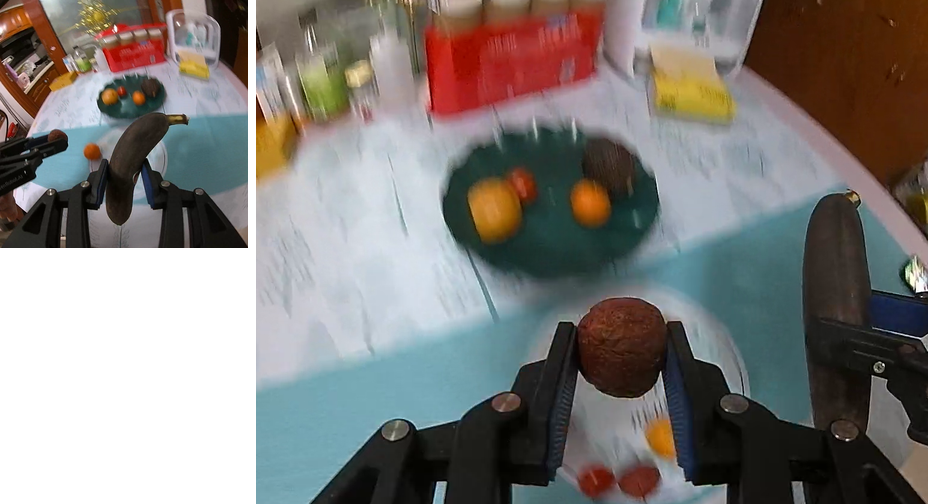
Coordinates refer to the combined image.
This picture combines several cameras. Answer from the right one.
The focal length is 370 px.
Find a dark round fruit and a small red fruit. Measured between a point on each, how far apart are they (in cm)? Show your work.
Dark round fruit: pixel (609, 164), depth ~ 39.9 cm
Small red fruit: pixel (523, 183), depth ~ 39.0 cm
Offset in the image plane ~ 9.6 cm
Depth offset = 39.9 - 39.0 = 0.9 cm
Straight-line distance = sqrt(offset in the image plane**2 + depth offset**2) = sqrt(9.6**2 + 0.9**2) = 9.6 cm
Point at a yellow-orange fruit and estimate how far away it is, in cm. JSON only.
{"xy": [494, 210], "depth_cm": 34.0}
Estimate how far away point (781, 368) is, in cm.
33.0
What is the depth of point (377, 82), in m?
0.456
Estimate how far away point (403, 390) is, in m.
0.263
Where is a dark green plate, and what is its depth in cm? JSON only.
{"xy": [550, 200], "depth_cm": 41.3}
